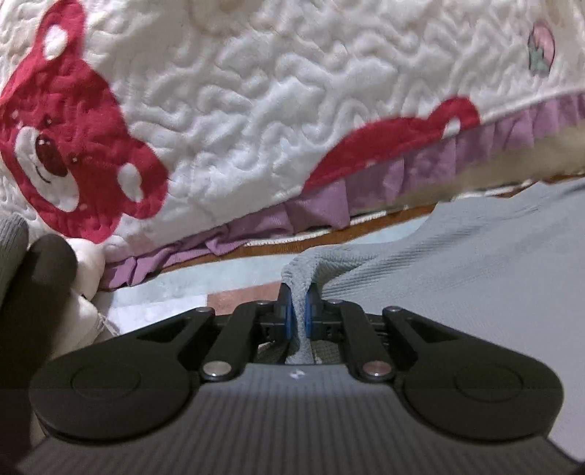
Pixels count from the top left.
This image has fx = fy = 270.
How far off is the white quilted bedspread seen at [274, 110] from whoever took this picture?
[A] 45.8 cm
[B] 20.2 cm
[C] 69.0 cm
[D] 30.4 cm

B

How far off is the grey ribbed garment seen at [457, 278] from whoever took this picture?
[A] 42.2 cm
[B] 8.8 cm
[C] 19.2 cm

C

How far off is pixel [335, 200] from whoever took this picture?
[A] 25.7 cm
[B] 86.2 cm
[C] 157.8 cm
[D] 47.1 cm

A

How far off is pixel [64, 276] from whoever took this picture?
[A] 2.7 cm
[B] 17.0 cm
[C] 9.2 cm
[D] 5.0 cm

B

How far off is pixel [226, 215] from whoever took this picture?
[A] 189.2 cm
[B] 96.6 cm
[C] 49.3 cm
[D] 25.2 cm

D

